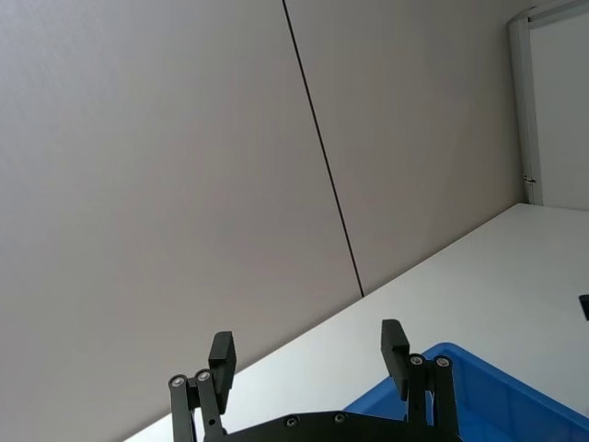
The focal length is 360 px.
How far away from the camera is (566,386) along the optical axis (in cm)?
35.6

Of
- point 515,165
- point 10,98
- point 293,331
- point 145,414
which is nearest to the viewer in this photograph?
point 10,98

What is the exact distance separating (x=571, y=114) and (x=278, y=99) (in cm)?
50.0

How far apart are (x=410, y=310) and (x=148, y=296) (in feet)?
1.19

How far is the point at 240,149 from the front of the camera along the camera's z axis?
47.5 centimetres

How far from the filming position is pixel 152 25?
16.03 inches

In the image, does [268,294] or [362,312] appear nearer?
[268,294]

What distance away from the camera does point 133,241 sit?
425 mm

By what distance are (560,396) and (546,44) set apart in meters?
0.54

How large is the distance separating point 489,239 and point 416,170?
194 millimetres

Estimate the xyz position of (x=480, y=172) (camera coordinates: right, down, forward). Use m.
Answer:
(0.355, -0.083, 0.693)

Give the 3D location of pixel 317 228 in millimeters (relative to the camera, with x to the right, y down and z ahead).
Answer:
(32, 20, 545)

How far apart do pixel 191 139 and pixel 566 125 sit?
619mm

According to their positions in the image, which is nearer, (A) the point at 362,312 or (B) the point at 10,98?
(B) the point at 10,98

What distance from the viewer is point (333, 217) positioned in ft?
1.82

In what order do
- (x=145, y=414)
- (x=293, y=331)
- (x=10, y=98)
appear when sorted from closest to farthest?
(x=10, y=98), (x=145, y=414), (x=293, y=331)

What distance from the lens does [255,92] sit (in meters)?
0.47

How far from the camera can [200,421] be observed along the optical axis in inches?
17.22

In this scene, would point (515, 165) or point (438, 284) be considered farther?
point (515, 165)

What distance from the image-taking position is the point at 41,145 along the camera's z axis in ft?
1.22

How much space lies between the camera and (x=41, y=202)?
0.38 meters

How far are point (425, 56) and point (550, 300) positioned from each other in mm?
408

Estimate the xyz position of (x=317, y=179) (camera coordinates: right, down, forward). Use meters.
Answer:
(0.032, -0.054, 0.534)
